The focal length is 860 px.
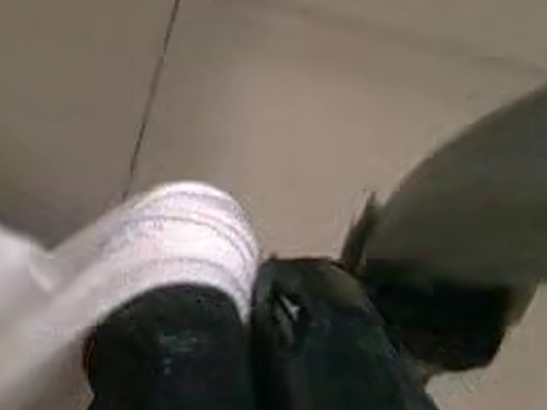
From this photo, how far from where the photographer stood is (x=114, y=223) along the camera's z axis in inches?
3.77

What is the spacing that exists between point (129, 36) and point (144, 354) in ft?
2.717

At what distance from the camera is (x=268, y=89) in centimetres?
87.7

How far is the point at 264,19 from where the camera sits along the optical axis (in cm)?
90.0

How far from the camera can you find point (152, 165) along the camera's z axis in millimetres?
832

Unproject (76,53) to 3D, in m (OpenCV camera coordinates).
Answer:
(-0.201, -0.153, 0.852)

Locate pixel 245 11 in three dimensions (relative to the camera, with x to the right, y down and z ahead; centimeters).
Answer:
(-3.2, -20.2, 89.9)

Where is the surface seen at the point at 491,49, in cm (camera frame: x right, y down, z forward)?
(22.7, -16.4, 93.7)

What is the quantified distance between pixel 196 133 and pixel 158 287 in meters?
0.774

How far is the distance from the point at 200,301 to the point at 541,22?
95.0 cm

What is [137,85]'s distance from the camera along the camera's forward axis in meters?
0.853

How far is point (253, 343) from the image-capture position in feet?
0.262

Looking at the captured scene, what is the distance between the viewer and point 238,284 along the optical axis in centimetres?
8.5

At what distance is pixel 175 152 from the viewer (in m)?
0.839

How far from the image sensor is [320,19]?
0.913m
